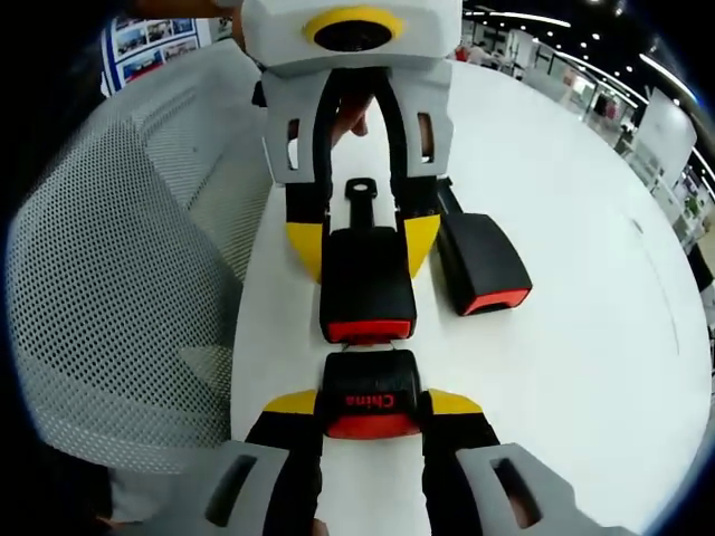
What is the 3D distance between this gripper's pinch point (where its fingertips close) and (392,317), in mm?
42

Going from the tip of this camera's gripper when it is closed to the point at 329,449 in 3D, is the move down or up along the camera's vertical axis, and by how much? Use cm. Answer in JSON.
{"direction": "down", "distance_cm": 4.3}

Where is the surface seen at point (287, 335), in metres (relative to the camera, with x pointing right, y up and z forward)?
(-0.053, -0.039, 0.153)

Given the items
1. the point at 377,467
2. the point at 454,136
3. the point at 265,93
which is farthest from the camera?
the point at 454,136

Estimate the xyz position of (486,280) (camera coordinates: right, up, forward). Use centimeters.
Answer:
(7.5, -0.2, 13.4)

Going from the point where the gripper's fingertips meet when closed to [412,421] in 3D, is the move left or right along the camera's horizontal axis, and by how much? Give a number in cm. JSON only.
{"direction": "right", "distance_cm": 2.0}

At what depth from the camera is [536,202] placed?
22.3cm

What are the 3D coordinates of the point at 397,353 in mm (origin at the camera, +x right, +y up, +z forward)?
(17, -40, 122)

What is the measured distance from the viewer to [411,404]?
104mm

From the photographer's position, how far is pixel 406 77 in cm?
8.5

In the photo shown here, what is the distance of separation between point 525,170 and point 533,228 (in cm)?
12.7

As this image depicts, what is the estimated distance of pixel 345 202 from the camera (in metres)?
0.213

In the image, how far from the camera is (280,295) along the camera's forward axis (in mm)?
168

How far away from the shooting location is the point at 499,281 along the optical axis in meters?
0.133

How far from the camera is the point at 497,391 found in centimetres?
13.1

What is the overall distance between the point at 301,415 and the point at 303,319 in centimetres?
8.5

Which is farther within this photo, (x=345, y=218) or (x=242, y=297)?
(x=345, y=218)

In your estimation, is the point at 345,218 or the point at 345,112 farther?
the point at 345,218

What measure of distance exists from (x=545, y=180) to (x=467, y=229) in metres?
0.238

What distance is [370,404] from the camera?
10.3 centimetres

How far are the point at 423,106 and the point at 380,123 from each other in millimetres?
253

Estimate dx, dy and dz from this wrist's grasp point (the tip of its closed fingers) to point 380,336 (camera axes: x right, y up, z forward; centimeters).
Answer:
(0.5, 2.7, 1.4)

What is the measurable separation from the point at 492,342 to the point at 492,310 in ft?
0.077

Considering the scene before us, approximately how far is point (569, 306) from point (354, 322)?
19.7 cm

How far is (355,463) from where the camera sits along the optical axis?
4.43 inches

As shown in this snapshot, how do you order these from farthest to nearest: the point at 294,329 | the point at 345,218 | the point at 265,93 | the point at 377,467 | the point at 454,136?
the point at 454,136, the point at 345,218, the point at 294,329, the point at 377,467, the point at 265,93

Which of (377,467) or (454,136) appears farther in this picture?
(454,136)
